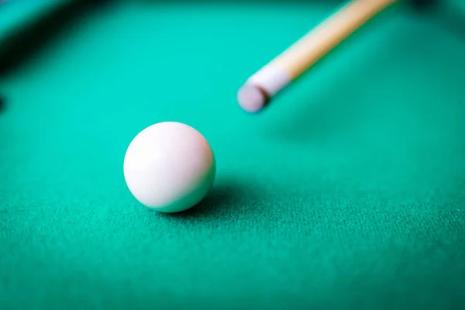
Before I do anything, I need to know how wide the white cue ball at 169,167 is.
5.7 centimetres.

